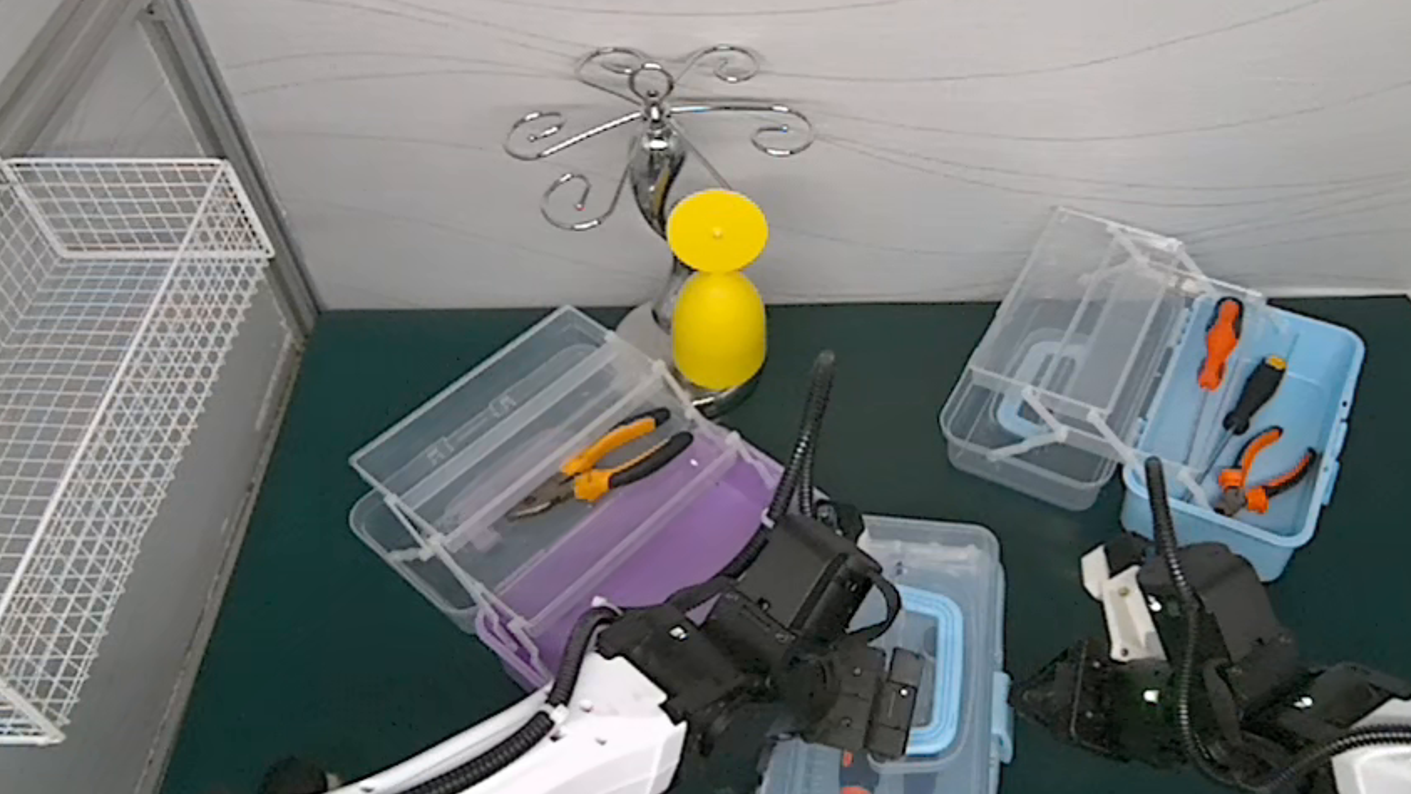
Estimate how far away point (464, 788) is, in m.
0.494
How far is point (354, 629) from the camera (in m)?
1.004
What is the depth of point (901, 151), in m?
1.135
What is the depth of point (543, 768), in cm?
51.8
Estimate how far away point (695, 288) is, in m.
0.984
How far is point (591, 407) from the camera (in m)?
1.018
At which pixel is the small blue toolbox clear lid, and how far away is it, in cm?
(1065, 392), 103.9 cm
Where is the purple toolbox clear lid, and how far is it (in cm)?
(538, 453), 98.8 cm
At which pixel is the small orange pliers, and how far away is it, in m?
(1232, 488), 1.090 m
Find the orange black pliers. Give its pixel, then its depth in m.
(613, 459), 1.007 m
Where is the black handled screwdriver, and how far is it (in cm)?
(1261, 386), 116.0 cm
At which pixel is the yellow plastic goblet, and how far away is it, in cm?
(720, 317), 98.4 cm
